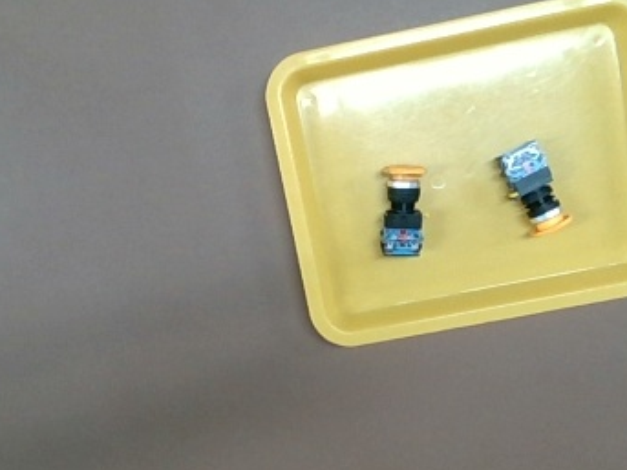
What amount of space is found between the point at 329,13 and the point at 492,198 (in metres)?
0.220

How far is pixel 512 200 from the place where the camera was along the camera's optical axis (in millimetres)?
651

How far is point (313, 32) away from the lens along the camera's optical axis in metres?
0.638

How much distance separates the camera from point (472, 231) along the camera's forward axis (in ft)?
2.152

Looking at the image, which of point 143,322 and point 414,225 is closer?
point 414,225

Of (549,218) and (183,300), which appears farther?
(183,300)

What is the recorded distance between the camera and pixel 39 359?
2.244 ft

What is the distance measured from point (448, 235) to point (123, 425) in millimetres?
367

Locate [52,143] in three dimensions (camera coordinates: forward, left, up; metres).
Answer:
(0.659, 0.243, 0.084)

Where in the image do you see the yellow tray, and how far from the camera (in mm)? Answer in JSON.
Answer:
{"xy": [448, 112], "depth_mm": 644}

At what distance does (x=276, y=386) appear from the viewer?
67.9 cm

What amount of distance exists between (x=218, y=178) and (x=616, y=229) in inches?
14.51

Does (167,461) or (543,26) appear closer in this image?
(543,26)

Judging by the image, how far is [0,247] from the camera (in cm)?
67.2

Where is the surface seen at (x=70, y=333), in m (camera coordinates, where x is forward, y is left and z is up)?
(0.680, 0.237, -0.096)

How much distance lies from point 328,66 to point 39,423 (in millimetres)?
445

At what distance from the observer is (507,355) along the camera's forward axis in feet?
2.188

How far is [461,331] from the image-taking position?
0.666 m
